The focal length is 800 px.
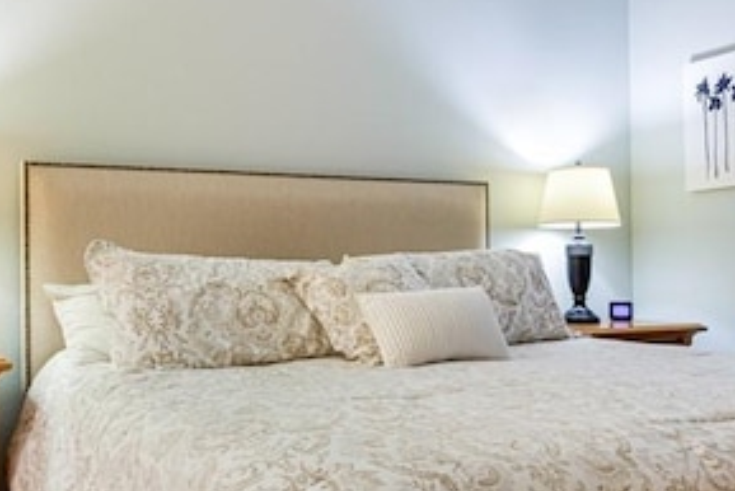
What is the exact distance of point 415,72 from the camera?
12.3 feet

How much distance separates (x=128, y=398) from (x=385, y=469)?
0.93 meters

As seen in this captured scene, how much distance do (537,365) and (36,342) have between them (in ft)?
5.59

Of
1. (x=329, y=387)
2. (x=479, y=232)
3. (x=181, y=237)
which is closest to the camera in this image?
(x=329, y=387)

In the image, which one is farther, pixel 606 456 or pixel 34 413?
pixel 34 413

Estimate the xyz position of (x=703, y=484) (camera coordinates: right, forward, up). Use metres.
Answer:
(0.54, 1.37, -0.39)

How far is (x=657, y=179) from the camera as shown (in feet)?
14.1

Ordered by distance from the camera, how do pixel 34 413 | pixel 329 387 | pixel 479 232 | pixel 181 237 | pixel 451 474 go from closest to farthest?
pixel 451 474, pixel 329 387, pixel 34 413, pixel 181 237, pixel 479 232

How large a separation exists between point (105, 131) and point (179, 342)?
1.10 meters

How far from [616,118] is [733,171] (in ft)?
2.36

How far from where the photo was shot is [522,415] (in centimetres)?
157

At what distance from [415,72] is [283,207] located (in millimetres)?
998

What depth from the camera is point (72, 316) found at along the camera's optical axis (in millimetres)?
2612

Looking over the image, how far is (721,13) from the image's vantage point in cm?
397

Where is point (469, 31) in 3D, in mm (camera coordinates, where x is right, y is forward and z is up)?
(479, 3925, 1036)

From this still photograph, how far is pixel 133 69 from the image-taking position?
3.05m

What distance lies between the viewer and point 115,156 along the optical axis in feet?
9.86

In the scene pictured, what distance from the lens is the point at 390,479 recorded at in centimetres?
116

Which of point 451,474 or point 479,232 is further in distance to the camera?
point 479,232

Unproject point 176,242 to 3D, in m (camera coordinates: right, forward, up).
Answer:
(-0.74, 3.01, 0.01)

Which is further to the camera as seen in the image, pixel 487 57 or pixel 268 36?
pixel 487 57

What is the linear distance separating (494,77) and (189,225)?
1789 mm

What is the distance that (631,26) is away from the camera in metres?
4.42
